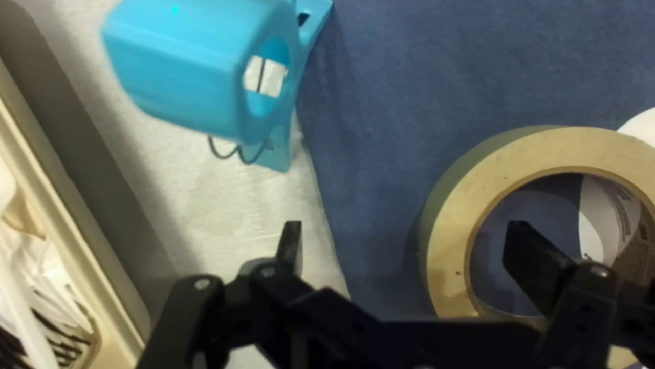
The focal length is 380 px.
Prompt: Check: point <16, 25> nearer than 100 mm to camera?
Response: No

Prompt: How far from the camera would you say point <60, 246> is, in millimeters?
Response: Maybe 140 mm.

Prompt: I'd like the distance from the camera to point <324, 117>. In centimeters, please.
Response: About 17.5 cm.

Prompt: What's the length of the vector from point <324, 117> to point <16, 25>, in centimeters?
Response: approx 14.8 cm

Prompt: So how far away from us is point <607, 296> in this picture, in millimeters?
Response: Looks like 97 mm.

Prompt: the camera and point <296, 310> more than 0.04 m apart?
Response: Yes

